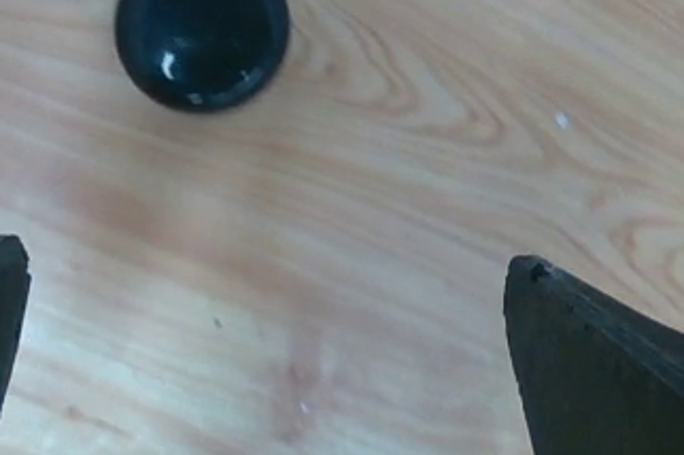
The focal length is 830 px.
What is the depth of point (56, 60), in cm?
24.3
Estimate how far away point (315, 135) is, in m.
0.251
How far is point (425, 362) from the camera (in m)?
0.259
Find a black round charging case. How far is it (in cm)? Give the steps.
Position in the image: (202, 24)
Endpoints: (113, 25), (289, 25)
Size in the image = 289 - 113 = 176 px
Physical size ≈ 4.9 cm
Depth = focal length × physical size / size in the image = 830 × 4.9 / 176 = 23.1 cm
